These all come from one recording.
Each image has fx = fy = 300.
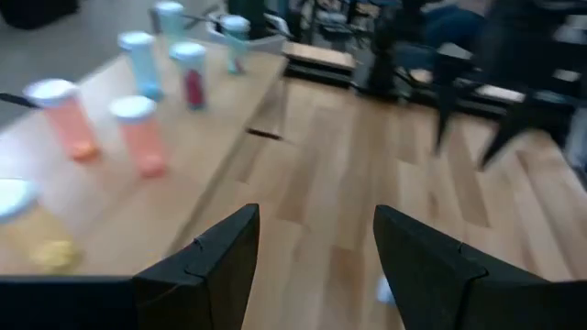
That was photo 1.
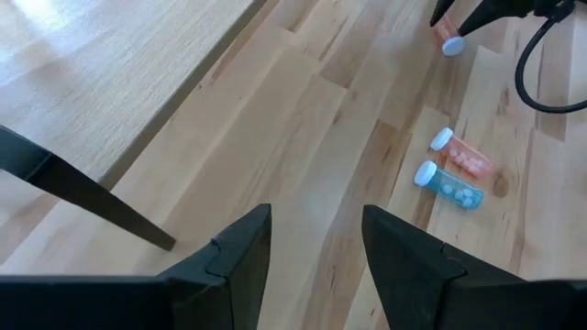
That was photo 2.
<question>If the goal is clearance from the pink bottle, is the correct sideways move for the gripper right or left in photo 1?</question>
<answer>right</answer>
